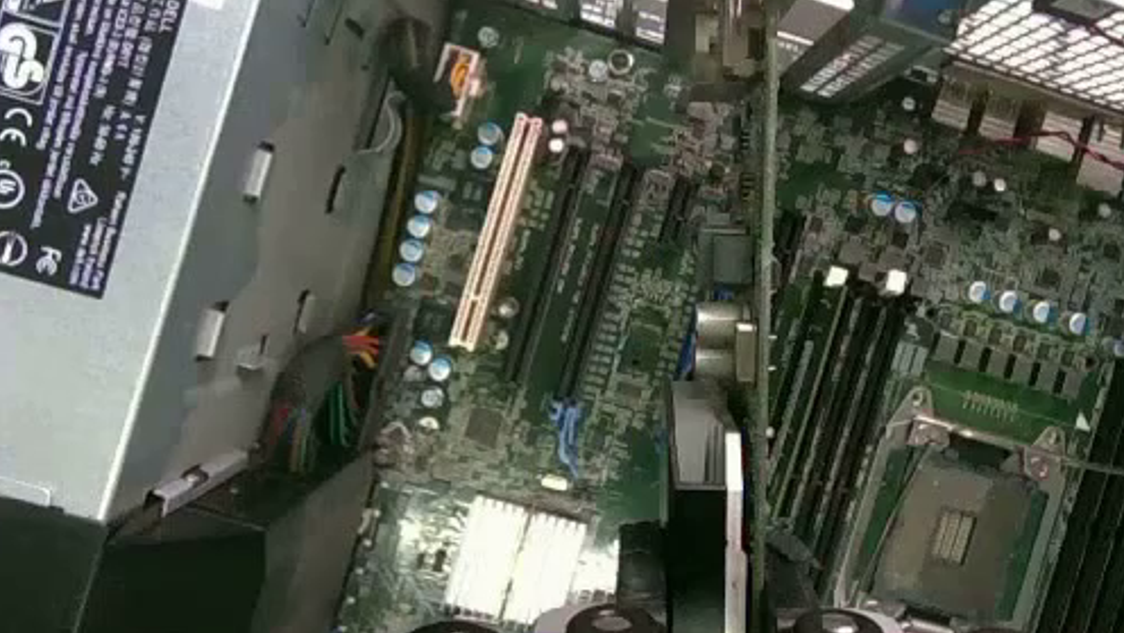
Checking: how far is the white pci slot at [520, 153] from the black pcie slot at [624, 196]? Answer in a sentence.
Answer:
Going straight from the white pci slot at [520, 153] to the black pcie slot at [624, 196] covers 0.05 meters.
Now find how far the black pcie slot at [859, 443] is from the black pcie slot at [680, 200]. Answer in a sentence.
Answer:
The direct distance between the black pcie slot at [680, 200] and the black pcie slot at [859, 443] works out to 0.12 meters.
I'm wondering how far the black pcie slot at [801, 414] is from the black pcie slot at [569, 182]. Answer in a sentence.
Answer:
The distance of the black pcie slot at [569, 182] from the black pcie slot at [801, 414] is about 0.13 meters.
